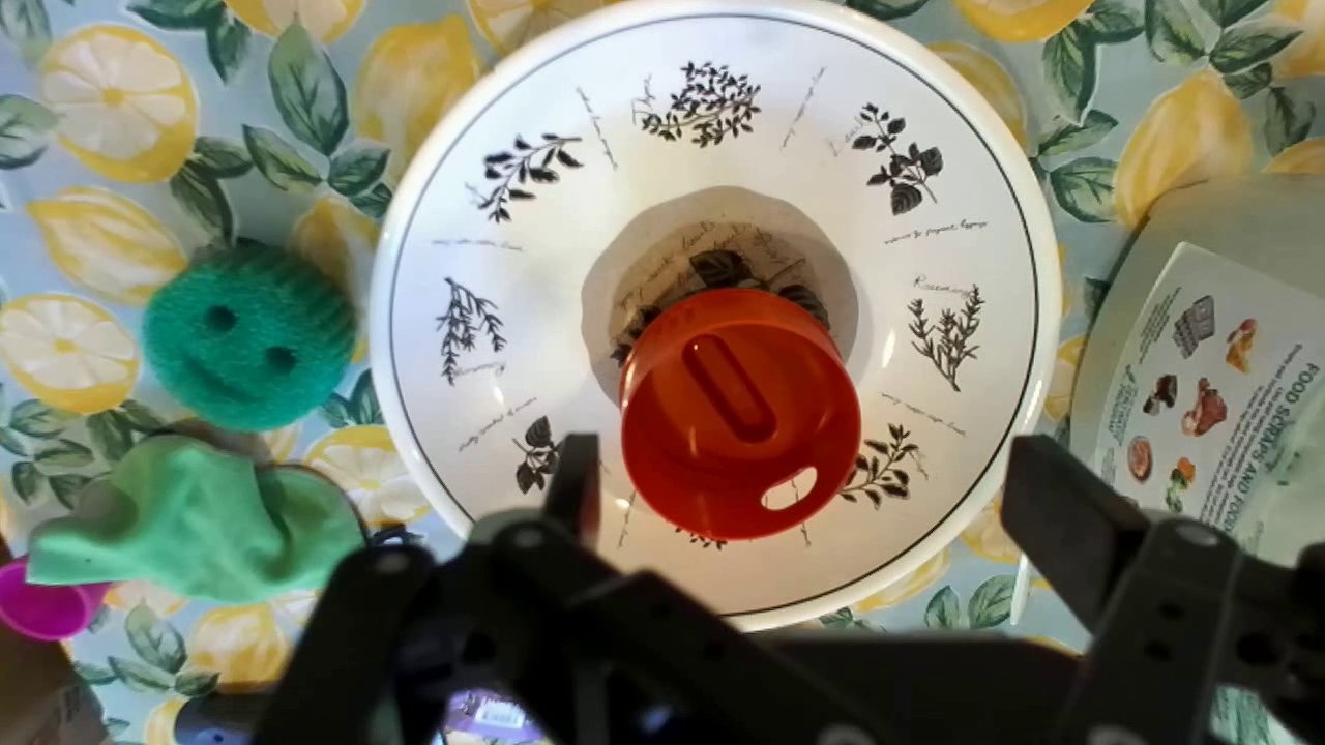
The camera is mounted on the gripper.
If one sentence says the green scrubber at [248, 335] is not left of centre and another says the green scrubber at [248, 335] is not right of centre, which sentence is wrong, the second or the first? the first
To centre the green scrubber at [248, 335] in the shot, which way should the camera pan, right or left? left
